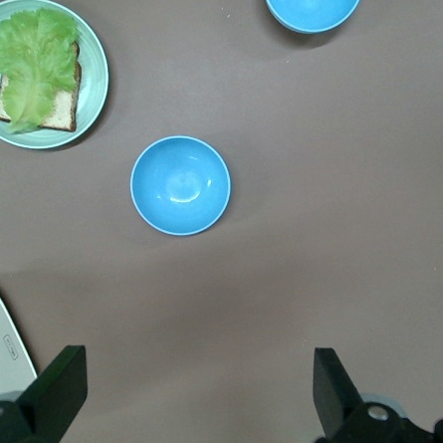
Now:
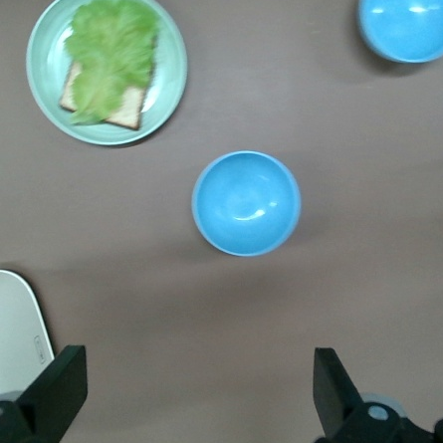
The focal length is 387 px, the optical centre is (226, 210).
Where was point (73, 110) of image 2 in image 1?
[9, 120]
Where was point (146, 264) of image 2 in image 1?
[102, 255]
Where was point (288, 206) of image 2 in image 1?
[223, 182]
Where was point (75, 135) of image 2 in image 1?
[16, 143]
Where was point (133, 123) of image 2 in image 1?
[68, 125]
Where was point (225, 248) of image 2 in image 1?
[168, 229]
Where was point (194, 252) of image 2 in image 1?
[145, 238]
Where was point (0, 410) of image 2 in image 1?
on the gripper
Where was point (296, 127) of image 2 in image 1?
[223, 108]
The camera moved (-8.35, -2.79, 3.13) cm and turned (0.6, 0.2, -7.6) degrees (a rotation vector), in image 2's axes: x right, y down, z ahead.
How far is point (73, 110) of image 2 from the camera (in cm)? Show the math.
Same point in image 1: (9, 120)
Lens distortion: small
Corrected for the turn = (9, 120) rotated by (-0.6, -0.2, 7.6) degrees = (21, 96)
Parallax in x = 21 − 73 = -52 px
Pixels from centre = 21 − 226 = -205 px
Depth = (focal length × move right − pixels from centre × move ahead) ÷ parallax = (387 × (-8.35) − (-205) × 3.13) ÷ (-52) = (-3231.45 − (-641.65)) ÷ (-52) = -2589.8 ÷ (-52) = 49.8 cm
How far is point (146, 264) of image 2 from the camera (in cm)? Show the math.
Same point in image 1: (102, 255)
Lens distortion: small
Corrected for the turn = (102, 255) rotated by (-0.6, -0.2, 7.6) degrees = (95, 242)
Parallax in x = 95 − 146 = -51 px
Pixels from centre = 95 − 226 = -131 px
Depth = (focal length × move right − pixels from centre × move ahead) ÷ parallax = (387 × (-8.35) − (-131) × 3.13) ÷ (-51) = (-3231.45 − (-410.03)) ÷ (-51) = -2821.42 ÷ (-51) = 55.3 cm
